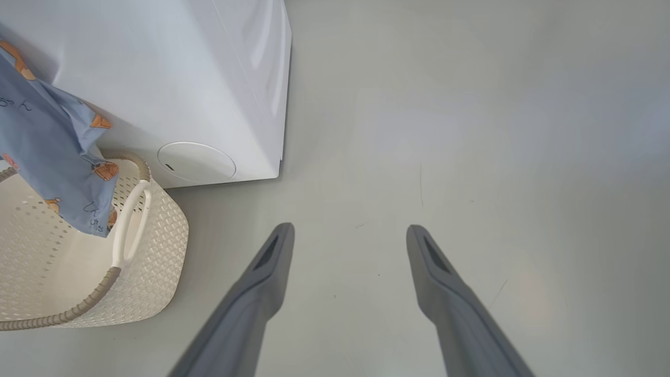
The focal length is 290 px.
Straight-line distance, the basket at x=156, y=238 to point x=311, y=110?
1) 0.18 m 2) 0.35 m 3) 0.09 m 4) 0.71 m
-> 2) 0.35 m
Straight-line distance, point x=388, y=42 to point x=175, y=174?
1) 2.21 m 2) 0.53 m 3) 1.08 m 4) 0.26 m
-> 2) 0.53 m
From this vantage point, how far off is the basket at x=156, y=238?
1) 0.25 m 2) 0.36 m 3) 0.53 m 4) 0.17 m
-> 2) 0.36 m
